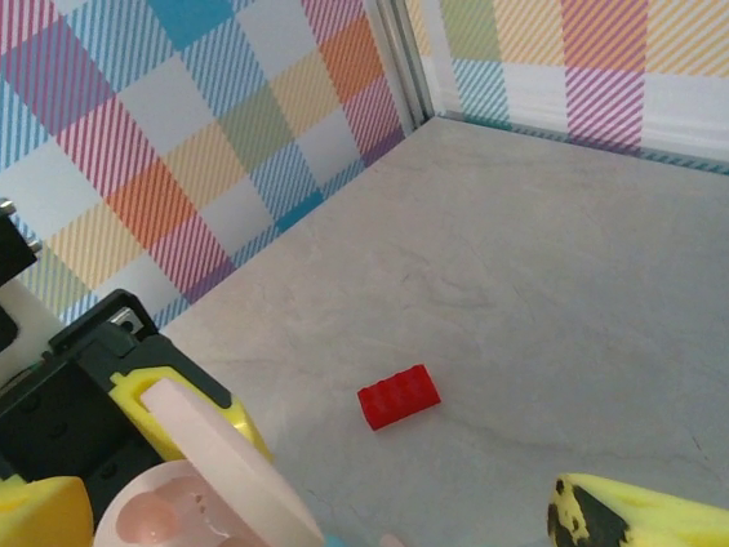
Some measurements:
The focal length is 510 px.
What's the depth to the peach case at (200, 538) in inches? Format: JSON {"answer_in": 5.0}
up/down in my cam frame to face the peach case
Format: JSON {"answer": "down"}
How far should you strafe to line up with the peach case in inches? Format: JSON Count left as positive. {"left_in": 1.1}
